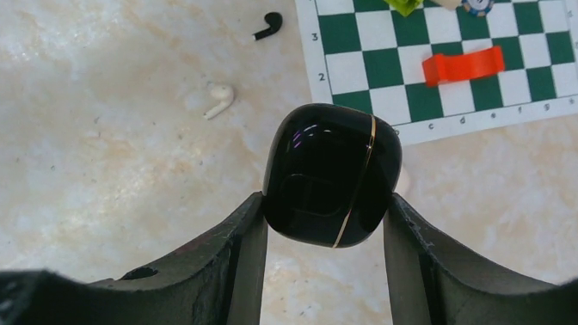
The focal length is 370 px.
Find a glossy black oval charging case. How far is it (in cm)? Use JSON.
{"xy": [334, 165], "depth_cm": 11.6}
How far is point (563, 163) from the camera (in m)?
0.410
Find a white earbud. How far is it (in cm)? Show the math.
Position in the image: (223, 91)
Edge pixels: (217, 114), (224, 85)
Size in pixels = sqrt((224 - 217)**2 + (114 - 85)**2) = 30 px
Physical size ~ 2.5 cm
Distance = focal length * physical size / size in pixels = 370 * 2.5 / 30 = 30.8 cm
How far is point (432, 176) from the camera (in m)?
0.362
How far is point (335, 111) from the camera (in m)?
0.120
